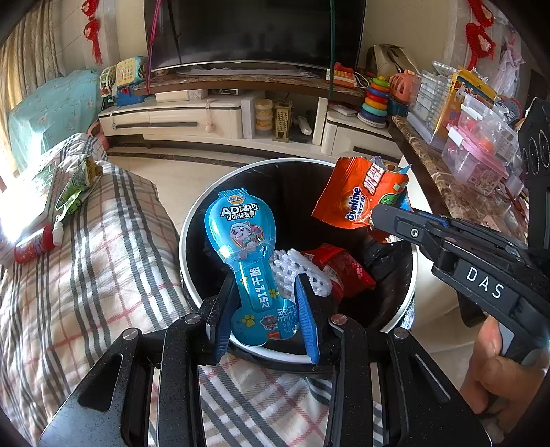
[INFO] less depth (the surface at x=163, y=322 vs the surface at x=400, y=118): surface at x=163, y=322
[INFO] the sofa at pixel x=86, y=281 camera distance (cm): 14.6
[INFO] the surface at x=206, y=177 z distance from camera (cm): 100.9
